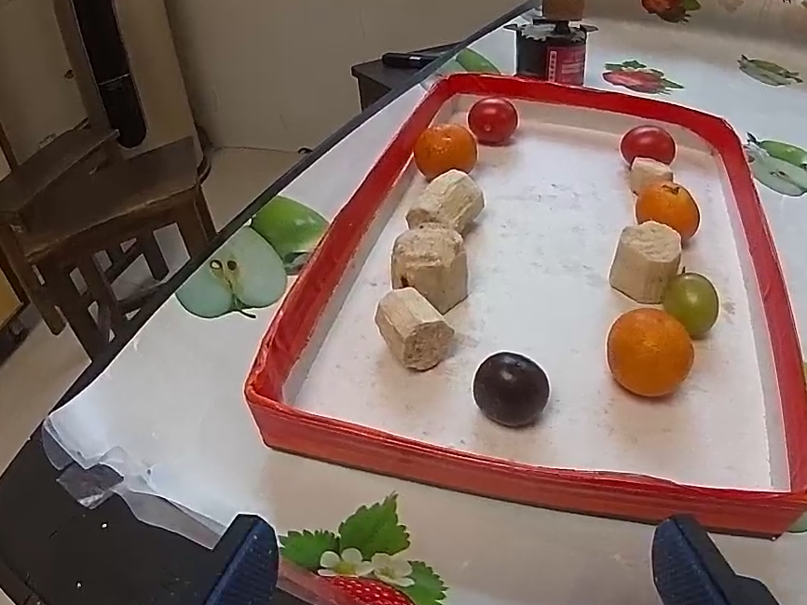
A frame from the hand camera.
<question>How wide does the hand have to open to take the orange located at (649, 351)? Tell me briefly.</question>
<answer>Roughly 3.4 centimetres.</answer>
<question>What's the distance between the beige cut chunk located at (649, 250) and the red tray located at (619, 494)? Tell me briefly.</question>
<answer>Just about 12.1 centimetres.</answer>
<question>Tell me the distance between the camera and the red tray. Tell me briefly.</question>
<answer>Its depth is about 17.1 centimetres.</answer>
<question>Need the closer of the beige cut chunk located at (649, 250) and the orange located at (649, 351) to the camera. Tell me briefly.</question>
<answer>Looks like the orange.</answer>
